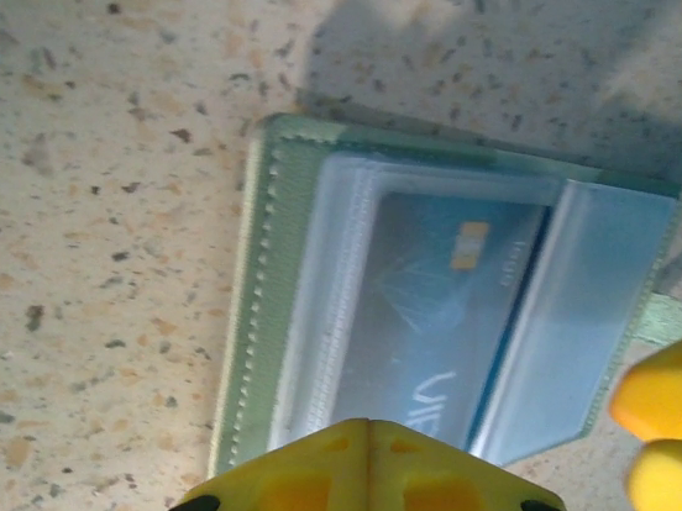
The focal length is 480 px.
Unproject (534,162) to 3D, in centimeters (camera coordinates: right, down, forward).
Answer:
(4.7, -2.3, 11.5)

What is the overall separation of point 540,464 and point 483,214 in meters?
0.141

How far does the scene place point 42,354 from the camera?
0.251 feet

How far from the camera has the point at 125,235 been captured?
0.077 metres

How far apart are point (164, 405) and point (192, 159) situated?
1.83 inches

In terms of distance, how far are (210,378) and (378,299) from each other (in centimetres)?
3.6

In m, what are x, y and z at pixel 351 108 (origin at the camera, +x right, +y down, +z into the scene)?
(0.002, -0.027, 0.089)

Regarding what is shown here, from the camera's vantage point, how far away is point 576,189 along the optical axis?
0.396 feet

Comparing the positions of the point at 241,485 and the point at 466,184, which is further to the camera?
the point at 466,184

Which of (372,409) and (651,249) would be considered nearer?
(372,409)

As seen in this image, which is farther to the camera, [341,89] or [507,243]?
[507,243]

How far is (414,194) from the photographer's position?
0.090 meters

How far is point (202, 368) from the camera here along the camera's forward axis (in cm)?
9.2

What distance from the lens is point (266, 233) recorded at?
0.080 metres

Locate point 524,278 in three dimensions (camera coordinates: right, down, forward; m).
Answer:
(0.047, 0.006, 0.122)

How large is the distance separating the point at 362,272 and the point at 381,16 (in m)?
0.046

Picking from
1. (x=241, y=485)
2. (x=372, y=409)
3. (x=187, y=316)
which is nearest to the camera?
(x=241, y=485)

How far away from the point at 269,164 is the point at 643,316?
0.173 meters

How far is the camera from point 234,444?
0.311 ft

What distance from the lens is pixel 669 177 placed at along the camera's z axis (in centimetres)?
16.0

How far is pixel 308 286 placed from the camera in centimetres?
8.7

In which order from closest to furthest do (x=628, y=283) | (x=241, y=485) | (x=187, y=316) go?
(x=241, y=485)
(x=187, y=316)
(x=628, y=283)

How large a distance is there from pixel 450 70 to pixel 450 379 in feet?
0.236
